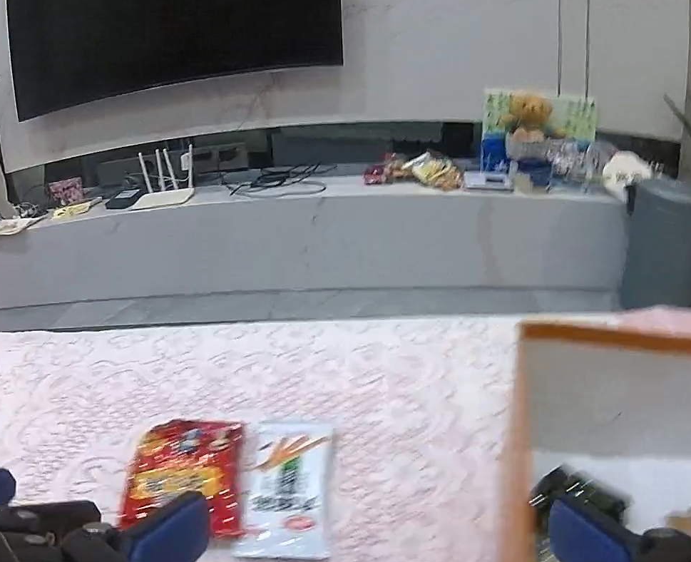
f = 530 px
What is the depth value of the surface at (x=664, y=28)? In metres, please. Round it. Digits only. 1.4
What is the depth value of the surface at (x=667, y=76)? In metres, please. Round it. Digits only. 1.5
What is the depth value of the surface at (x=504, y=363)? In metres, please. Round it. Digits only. 0.5
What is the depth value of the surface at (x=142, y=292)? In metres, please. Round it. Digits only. 1.7
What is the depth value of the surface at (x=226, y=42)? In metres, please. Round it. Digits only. 1.5
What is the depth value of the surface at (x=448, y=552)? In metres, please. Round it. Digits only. 0.3
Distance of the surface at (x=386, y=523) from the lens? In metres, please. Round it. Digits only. 0.3
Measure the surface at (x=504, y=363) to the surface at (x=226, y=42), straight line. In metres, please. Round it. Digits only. 1.4
